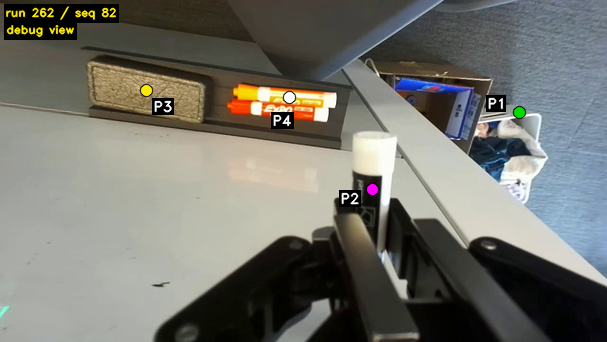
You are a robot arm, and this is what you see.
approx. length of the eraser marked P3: 13 centimetres
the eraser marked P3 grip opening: 6 centimetres
